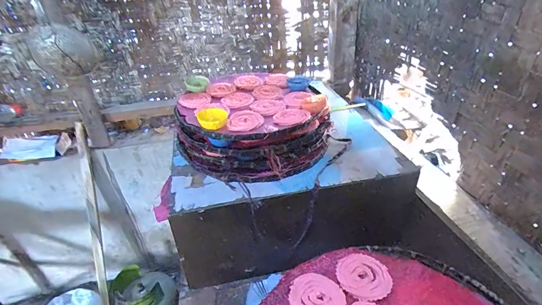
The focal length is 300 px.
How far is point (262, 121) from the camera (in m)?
0.686
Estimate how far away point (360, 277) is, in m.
0.466
